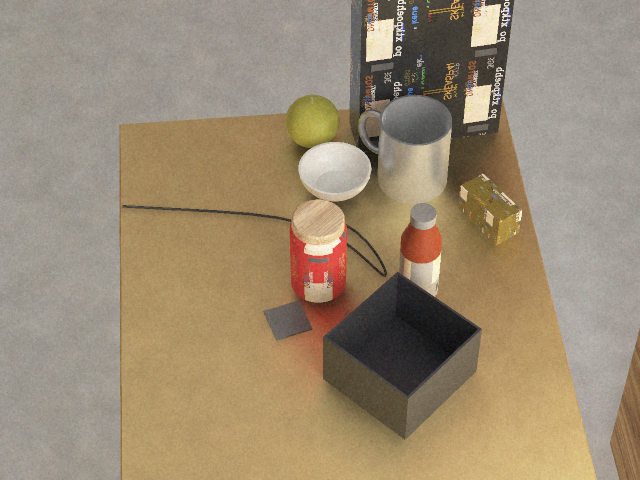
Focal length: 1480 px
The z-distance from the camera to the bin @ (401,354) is 1.8 meters.
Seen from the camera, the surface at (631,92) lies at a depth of 3.4 meters.
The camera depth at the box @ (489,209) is 1.9 meters.
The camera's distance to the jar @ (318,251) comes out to 1.7 meters.
